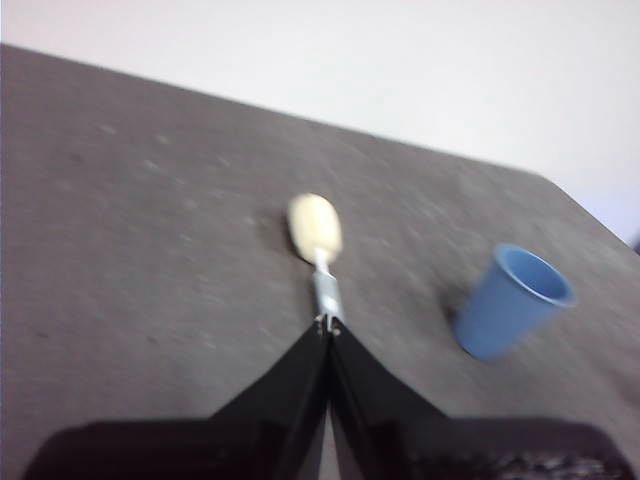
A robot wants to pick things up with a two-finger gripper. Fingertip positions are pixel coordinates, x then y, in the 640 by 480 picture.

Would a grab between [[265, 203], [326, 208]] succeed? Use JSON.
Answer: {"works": false, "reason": "slips"}

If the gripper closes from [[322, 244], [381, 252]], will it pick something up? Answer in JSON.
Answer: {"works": false, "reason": "finger_hits_object"}

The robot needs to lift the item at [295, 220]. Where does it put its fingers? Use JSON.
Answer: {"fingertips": [[282, 240], [347, 244]]}

